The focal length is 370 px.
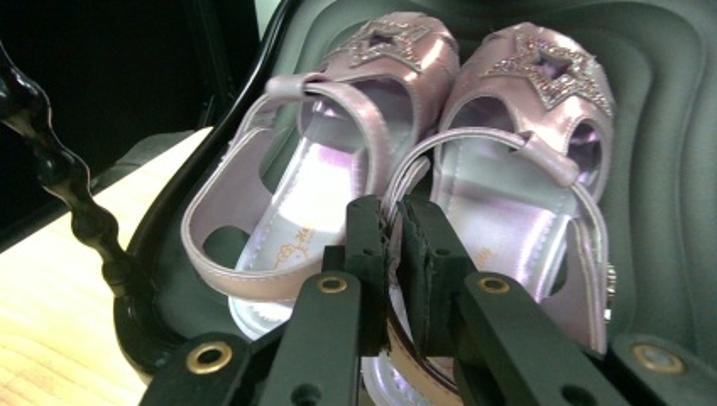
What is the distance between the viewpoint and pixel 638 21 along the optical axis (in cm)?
18.9

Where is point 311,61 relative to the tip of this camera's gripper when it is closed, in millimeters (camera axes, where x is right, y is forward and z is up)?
(-40, 135, 101)

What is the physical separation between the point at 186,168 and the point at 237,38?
3.925ft

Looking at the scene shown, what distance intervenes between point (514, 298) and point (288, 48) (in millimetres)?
236

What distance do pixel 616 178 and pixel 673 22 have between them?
3.62 inches

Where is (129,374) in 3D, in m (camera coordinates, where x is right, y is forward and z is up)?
(-0.161, 0.257, -0.121)

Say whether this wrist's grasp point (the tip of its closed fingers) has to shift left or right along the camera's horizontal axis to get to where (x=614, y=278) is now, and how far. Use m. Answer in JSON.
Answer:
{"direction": "right", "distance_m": 0.093}

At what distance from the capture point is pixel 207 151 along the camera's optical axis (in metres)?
0.215

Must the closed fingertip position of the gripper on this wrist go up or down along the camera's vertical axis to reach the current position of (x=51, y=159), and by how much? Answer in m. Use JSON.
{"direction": "up", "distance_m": 0.022}

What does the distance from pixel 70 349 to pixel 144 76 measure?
1.114 m

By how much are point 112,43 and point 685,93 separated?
1.281 meters

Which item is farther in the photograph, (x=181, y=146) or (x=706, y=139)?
(x=181, y=146)

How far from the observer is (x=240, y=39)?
48.77 inches

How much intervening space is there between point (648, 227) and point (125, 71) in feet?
4.342

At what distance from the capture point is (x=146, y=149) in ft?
4.247

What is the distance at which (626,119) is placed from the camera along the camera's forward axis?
6.89 inches

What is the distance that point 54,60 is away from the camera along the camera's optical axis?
96.0cm

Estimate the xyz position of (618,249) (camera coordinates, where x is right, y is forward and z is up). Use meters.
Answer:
(0.107, 0.150, -0.019)

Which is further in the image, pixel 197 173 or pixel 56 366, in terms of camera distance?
pixel 56 366

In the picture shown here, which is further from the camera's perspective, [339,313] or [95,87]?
[95,87]

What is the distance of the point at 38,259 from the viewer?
34.7cm

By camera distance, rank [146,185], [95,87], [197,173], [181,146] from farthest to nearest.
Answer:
[95,87], [181,146], [146,185], [197,173]

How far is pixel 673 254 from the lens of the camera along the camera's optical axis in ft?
0.469

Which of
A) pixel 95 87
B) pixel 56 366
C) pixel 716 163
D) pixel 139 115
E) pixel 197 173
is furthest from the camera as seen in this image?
pixel 139 115

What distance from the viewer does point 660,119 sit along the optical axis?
0.170 m

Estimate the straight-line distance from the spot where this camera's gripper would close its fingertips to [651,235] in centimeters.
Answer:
11.7

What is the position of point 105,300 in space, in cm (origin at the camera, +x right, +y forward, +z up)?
(-21.2, 30.7, -8.2)
